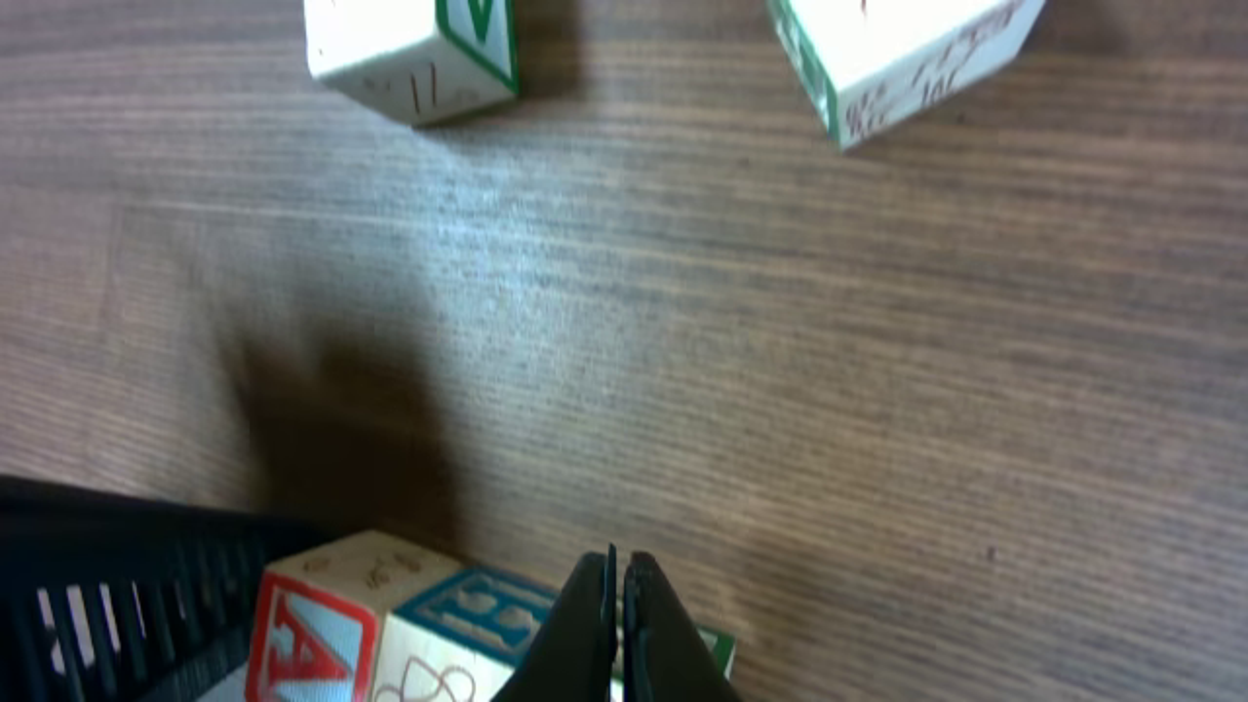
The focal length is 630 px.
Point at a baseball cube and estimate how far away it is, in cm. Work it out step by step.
Pixel: (414, 55)
Opposite edges: (309, 63), (515, 63)
Apparent size = 515 - 309 = 206 px
Physical size ~ 4.1 cm
Depth = focal length * physical size / apparent size = 630 * 4.1 / 206 = 12.5 cm
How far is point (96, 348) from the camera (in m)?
0.191
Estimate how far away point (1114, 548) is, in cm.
10.2
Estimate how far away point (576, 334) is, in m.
0.135
